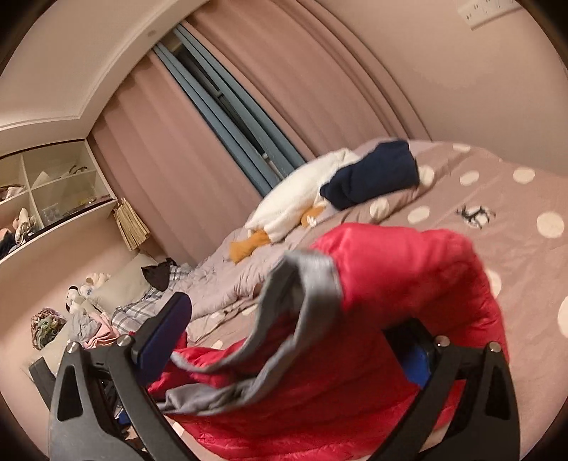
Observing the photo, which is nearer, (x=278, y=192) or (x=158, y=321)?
(x=158, y=321)

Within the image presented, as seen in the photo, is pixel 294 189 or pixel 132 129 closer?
pixel 294 189

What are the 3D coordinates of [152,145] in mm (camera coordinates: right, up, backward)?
(-1037, 680, -1378)

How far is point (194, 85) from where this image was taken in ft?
3.911

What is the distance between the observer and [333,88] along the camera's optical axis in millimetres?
1143

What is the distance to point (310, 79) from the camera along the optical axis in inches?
44.69

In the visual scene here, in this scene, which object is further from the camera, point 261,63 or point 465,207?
point 261,63

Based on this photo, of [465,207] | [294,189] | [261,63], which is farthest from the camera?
[261,63]

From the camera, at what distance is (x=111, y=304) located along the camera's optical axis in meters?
1.009

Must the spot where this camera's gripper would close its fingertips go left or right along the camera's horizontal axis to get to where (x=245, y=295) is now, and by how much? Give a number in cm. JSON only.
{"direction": "left", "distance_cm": 14.3}

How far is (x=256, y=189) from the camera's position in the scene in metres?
1.460

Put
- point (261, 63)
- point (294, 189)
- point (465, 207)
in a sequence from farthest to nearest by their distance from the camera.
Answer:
1. point (261, 63)
2. point (294, 189)
3. point (465, 207)

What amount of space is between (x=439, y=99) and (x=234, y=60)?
1317mm

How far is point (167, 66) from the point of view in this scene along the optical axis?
1.125m

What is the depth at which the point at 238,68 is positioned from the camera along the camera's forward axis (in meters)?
1.138

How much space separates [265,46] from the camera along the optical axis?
106.0 cm

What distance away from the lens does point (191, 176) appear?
1457 millimetres

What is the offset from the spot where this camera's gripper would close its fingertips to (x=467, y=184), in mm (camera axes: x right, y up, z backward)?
(476, 161, -277)

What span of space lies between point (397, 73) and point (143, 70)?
1934 millimetres

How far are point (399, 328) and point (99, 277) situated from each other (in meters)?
1.756

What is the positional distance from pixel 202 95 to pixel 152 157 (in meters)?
0.629

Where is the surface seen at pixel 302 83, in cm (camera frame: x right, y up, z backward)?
(11.8, 94.4, -114.8)

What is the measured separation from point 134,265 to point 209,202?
0.804 metres

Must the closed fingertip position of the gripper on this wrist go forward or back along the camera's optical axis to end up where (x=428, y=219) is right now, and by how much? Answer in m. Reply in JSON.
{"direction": "forward", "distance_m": 0.313}

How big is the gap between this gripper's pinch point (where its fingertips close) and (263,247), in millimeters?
727

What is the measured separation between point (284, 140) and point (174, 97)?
91.6 centimetres

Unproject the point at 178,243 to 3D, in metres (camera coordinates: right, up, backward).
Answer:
(-0.877, -0.093, -1.657)
